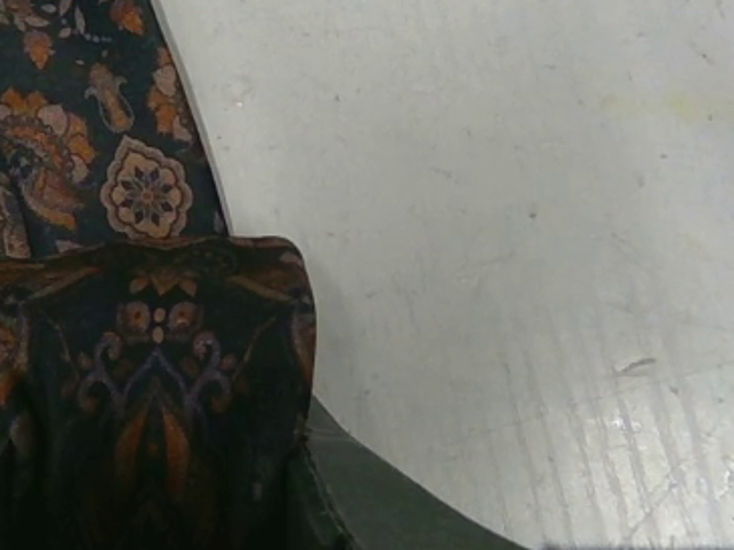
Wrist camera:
* **camera range to the surface at 470,476 (inches):** 5.9
* **farther target (the surface at 569,101, the surface at 170,327):** surface at 569,101
* **the surface at 575,418 → the surface at 220,246 length (inches):** 2.7
* **distance camera to the surface at 35,230 (inches):** 5.9
* **the surface at 136,188 depth from viewpoint (inches):** 6.1
* **estimated 3D distance, the surface at 170,327 to the surface at 470,476 (inches):** 2.5
